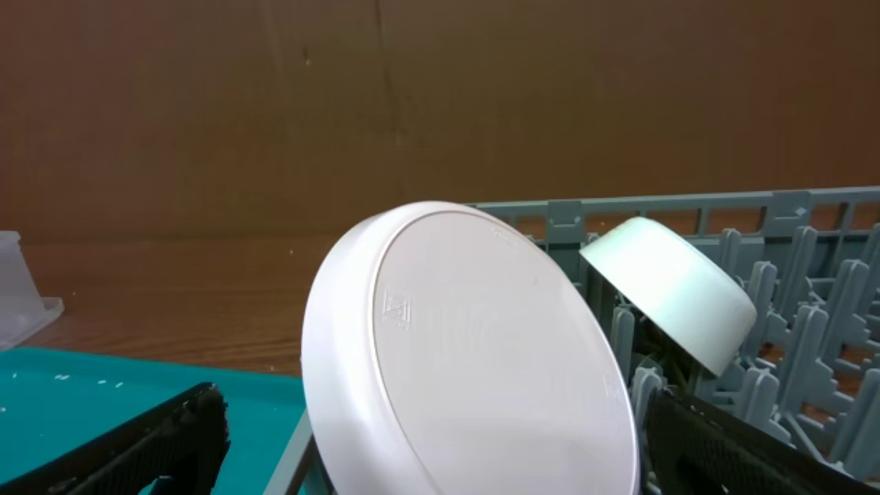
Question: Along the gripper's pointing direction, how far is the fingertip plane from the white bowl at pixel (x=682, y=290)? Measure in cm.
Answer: 15.1

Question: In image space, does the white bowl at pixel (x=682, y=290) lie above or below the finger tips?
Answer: above

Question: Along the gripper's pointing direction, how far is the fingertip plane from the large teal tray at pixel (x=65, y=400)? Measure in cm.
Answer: 21.4

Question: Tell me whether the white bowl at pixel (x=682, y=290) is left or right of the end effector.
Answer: right

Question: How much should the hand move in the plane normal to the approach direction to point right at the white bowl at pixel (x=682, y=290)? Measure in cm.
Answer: 14.1 to the right, then 5.9 down

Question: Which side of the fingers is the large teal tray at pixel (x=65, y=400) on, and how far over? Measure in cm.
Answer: 31.9 to the left

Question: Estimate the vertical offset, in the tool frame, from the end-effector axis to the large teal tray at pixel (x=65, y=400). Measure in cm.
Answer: 20.7 down

